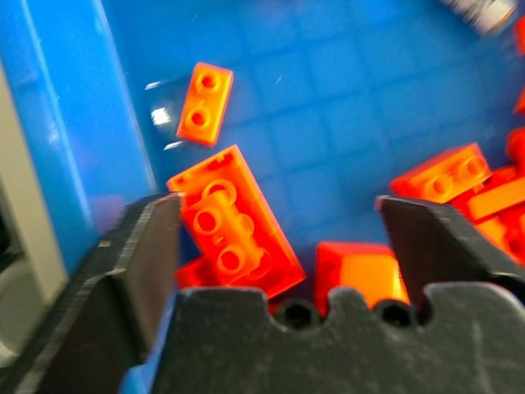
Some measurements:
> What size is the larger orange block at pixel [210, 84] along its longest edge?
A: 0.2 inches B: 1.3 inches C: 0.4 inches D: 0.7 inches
B
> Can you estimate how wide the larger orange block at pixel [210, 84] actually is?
0.7 inches
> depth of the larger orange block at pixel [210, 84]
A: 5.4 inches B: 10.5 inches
A
